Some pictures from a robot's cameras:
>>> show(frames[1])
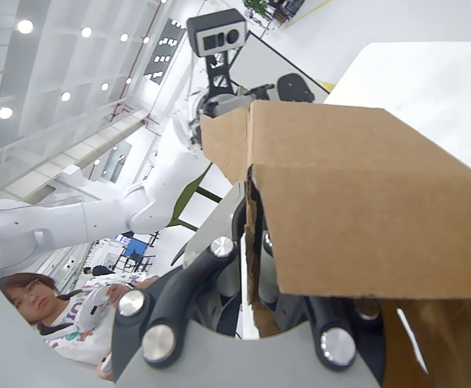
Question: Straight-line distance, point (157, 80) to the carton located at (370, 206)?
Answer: Approximately 7078 mm.

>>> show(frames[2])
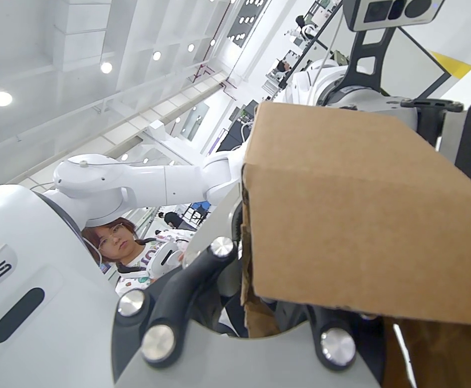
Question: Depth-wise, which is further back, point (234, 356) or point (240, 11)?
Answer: Point (240, 11).

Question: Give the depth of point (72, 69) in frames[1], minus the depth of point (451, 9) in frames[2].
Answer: 3520 mm.

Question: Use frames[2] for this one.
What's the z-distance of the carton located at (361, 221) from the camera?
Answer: Approximately 67 mm.

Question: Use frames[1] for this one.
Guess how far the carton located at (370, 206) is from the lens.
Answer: Approximately 70 mm.

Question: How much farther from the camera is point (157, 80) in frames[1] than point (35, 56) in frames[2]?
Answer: 2564 mm.

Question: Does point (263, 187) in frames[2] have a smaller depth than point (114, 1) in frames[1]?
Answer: Yes.

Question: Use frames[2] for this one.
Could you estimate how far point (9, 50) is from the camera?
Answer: Approximately 3197 mm.

